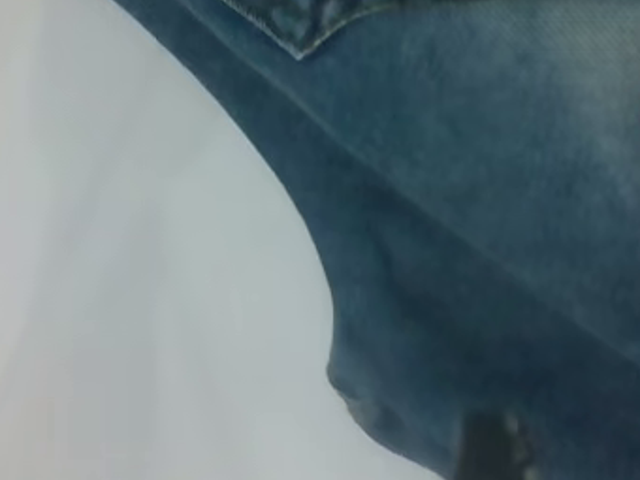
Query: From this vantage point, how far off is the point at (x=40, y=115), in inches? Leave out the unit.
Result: 14.4
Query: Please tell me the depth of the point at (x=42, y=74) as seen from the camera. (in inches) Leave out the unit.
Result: 14.4
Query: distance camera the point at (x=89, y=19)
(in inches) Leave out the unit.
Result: 14.0
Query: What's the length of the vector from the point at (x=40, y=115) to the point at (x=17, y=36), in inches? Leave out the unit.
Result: 1.2
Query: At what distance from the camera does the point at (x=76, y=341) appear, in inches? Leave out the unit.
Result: 14.1
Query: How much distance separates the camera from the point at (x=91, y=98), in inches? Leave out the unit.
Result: 13.9
